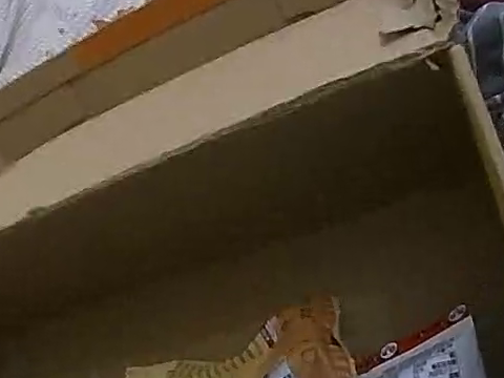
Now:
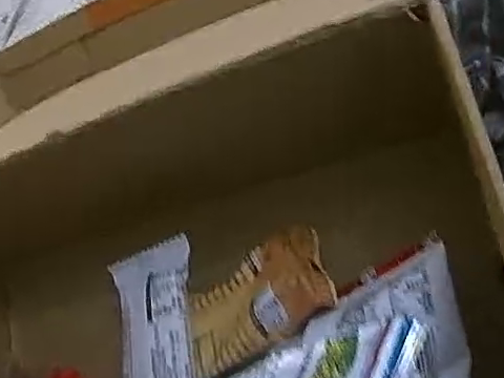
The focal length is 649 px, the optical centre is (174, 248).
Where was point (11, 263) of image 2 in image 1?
[6, 329]
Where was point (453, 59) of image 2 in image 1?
[479, 112]
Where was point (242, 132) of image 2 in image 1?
[244, 195]
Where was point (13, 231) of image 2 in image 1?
[4, 302]
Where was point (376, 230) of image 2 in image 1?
[395, 290]
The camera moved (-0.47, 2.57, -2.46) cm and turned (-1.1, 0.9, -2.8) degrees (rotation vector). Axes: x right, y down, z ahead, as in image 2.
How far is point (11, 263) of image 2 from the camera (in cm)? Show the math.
In image 1: (6, 329)
Lens distortion: too large to triangulate
Depth: about 38.2 cm
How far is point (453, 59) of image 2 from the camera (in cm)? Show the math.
In image 1: (479, 112)
Lens distortion: too large to triangulate
Depth: about 18.9 cm
